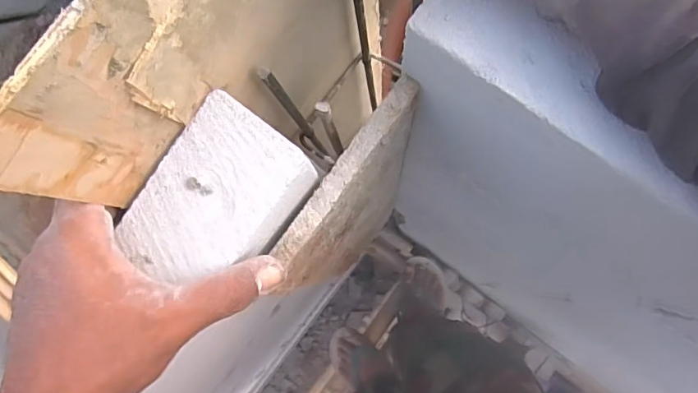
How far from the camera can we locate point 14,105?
0.19 m

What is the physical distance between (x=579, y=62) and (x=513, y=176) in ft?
3.19

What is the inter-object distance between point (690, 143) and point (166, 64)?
0.24m

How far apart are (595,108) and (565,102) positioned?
0.049ft

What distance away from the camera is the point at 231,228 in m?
0.30

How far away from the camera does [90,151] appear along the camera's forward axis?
25.2 centimetres

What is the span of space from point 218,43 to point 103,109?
0.07 meters

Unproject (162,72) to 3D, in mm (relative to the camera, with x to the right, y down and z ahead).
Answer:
(-90, -60, 251)

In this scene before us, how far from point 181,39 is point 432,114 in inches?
40.54

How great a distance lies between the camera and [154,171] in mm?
314

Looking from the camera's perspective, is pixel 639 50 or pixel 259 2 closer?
pixel 639 50

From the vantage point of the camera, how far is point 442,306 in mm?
1241

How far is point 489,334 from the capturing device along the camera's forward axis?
129.3 cm

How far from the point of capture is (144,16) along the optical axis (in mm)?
220

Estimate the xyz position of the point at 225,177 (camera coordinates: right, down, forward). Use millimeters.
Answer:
(-71, -11, 299)

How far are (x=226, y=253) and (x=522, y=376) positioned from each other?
484 mm

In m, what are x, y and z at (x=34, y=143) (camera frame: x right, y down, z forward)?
(-0.132, -0.022, 0.218)

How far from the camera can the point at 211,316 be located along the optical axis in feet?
0.92

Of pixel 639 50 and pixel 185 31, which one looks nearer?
pixel 639 50

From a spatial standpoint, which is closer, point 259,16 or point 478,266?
point 259,16

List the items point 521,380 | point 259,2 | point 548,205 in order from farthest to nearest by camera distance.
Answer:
point 548,205
point 521,380
point 259,2

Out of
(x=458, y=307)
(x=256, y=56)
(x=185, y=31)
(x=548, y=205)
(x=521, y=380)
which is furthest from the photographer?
(x=458, y=307)

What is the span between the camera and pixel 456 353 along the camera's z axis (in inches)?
28.91
